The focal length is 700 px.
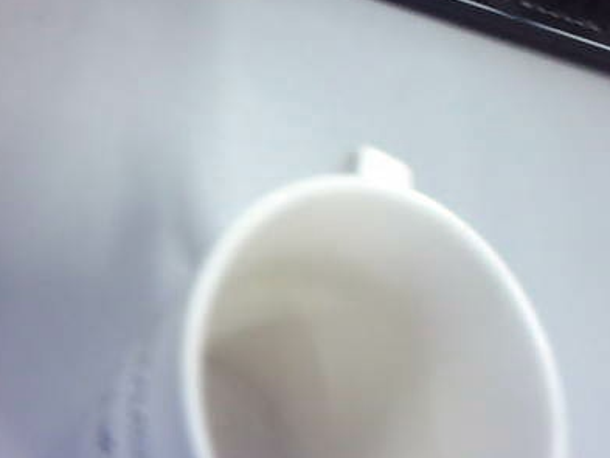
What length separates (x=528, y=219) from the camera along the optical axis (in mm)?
341

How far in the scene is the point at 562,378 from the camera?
0.311m

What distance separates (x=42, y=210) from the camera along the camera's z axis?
0.236 metres

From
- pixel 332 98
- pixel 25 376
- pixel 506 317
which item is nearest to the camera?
pixel 506 317

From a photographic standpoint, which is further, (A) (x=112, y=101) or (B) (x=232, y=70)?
(B) (x=232, y=70)

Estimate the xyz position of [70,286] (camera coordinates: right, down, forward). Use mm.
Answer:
(-74, 18, 230)

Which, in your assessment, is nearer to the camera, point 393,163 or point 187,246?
point 187,246

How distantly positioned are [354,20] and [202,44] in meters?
0.084

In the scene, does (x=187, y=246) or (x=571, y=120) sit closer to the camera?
(x=187, y=246)

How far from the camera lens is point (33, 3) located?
26.3 cm

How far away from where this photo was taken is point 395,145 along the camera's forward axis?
319mm

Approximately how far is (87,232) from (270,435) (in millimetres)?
91

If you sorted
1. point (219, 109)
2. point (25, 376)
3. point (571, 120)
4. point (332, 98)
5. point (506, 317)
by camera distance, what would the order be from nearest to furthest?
point (506, 317) < point (25, 376) < point (219, 109) < point (332, 98) < point (571, 120)

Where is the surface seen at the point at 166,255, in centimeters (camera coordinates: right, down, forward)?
(-4.8, 0.9, 24.9)

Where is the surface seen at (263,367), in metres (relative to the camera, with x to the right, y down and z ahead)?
(-0.014, 0.046, 0.235)

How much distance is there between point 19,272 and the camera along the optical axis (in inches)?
8.87

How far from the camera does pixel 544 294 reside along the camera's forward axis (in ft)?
1.071

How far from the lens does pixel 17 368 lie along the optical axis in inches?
8.46

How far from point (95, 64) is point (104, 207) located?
0.057 meters

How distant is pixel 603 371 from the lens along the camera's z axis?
324mm

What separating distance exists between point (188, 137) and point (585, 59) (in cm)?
27.1

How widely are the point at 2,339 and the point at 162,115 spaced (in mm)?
99

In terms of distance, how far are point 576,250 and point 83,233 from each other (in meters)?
0.237
